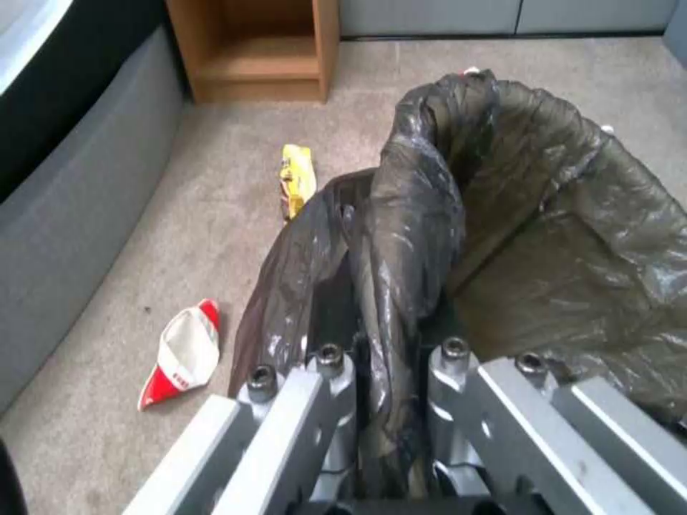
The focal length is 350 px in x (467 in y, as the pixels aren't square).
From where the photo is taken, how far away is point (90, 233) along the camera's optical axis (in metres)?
0.63

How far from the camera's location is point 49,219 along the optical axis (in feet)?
1.81

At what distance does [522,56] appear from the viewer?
1.03 meters

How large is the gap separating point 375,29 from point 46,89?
907 millimetres

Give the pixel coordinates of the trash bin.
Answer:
[544, 235]

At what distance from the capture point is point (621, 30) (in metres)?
1.04

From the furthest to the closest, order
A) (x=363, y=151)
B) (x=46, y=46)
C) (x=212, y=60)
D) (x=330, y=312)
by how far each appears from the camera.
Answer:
(x=212, y=60) > (x=363, y=151) > (x=46, y=46) > (x=330, y=312)

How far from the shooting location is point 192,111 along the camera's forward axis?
95.1 cm

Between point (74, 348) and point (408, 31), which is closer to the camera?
point (74, 348)

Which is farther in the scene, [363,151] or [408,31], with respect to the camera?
[408,31]

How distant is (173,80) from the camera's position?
878mm

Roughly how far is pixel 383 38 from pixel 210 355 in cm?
96.2

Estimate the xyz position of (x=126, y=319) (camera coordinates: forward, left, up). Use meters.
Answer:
(0.591, 0.362, -0.071)

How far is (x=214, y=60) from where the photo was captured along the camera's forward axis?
999 millimetres

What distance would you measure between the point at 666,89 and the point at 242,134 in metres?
1.08

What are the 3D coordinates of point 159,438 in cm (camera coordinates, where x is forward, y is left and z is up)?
(48.9, 25.2, -18.3)

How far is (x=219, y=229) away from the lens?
27.52 inches

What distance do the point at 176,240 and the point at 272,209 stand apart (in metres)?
0.19
